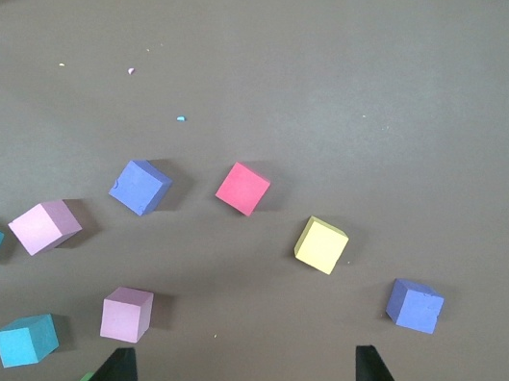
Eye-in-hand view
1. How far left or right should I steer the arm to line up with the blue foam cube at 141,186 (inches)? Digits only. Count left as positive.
7.0
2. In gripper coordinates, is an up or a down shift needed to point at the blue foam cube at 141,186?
up
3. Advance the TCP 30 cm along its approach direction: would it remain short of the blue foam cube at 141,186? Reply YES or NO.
YES
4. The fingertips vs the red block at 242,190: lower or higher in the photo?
lower
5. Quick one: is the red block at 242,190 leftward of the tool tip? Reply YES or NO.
YES
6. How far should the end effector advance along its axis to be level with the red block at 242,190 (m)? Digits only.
0.390
